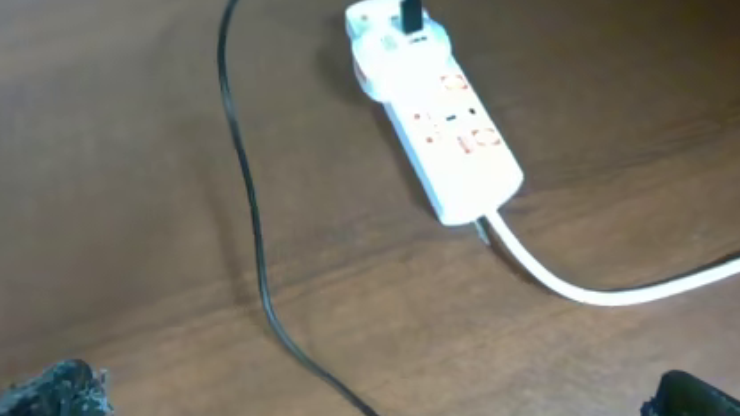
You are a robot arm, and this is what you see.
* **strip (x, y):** column 442, row 132
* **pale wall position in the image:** not in frame
